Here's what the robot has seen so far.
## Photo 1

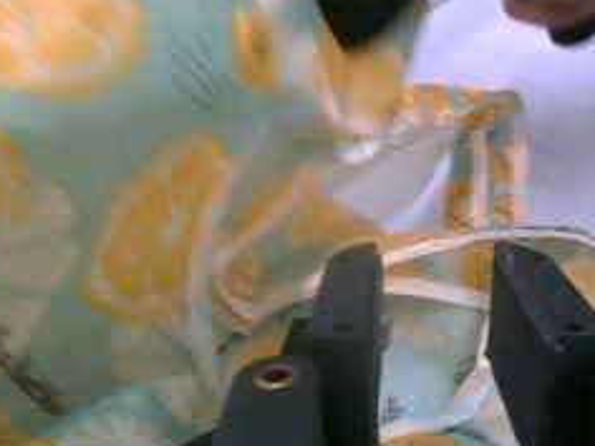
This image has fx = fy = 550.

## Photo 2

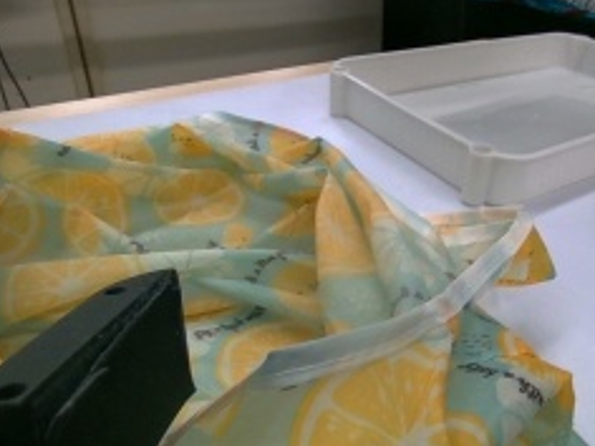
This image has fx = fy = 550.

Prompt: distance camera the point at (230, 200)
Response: About 295 mm

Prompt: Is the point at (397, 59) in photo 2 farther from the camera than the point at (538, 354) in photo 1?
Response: Yes

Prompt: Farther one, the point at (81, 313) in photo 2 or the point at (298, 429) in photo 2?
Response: The point at (298, 429) in photo 2

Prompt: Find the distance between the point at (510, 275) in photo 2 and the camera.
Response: About 213 mm

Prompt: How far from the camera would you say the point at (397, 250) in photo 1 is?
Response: About 179 mm

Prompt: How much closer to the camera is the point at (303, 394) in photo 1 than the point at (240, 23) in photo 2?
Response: 1541 mm

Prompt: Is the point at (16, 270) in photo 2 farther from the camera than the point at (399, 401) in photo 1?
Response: Yes

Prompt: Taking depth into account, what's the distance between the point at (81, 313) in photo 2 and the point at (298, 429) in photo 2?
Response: About 57 mm

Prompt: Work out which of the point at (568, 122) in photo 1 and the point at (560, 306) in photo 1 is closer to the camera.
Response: The point at (560, 306) in photo 1

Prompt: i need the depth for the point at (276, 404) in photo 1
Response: About 64 mm

